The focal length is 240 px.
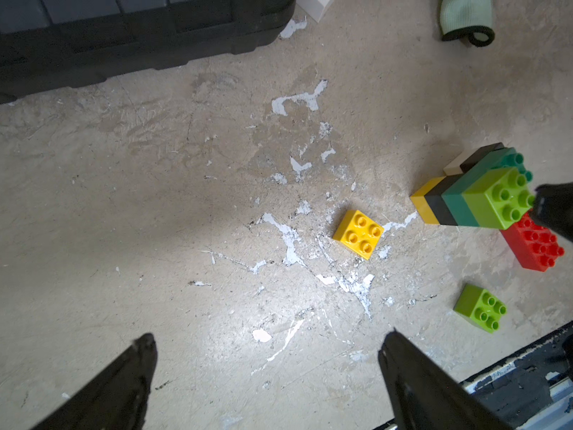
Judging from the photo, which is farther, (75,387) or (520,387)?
(520,387)

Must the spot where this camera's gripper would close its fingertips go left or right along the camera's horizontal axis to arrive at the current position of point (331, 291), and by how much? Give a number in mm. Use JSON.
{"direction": "right", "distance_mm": 47}

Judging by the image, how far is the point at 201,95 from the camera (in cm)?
21.0

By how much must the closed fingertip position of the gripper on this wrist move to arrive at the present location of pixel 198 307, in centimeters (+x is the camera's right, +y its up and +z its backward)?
(-7.4, -2.8, -11.6)

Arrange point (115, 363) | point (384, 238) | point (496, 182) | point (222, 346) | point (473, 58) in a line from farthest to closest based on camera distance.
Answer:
point (473, 58)
point (384, 238)
point (222, 346)
point (496, 182)
point (115, 363)

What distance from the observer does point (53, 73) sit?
154mm

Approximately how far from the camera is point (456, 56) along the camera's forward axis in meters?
0.266

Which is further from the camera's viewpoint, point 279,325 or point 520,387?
point 520,387

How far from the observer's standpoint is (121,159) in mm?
197

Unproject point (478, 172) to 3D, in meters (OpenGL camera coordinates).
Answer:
(0.158, 0.033, -0.207)

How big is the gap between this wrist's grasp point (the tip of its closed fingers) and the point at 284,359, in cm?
15.3

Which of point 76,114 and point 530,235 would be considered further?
point 530,235

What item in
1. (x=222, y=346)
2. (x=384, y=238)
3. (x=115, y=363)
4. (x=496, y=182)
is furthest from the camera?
(x=384, y=238)

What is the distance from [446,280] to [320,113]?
8.21 inches

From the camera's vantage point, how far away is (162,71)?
20.3 centimetres

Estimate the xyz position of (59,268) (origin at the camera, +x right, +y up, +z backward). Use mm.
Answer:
(-186, -41, -188)

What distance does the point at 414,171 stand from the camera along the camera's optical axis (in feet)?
0.839

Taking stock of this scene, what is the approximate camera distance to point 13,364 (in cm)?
18.2

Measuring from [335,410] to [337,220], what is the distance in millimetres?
173

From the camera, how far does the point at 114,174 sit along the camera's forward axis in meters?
0.196

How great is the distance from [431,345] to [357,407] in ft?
0.318

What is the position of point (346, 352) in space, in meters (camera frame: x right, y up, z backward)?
(0.058, -0.126, -0.241)

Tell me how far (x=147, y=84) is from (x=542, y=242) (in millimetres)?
415

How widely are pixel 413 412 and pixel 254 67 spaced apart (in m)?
0.244

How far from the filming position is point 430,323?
26.1cm

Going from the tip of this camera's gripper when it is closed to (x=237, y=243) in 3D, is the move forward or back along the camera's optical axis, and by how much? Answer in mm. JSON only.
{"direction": "forward", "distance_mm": 122}

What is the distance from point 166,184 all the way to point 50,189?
90 millimetres
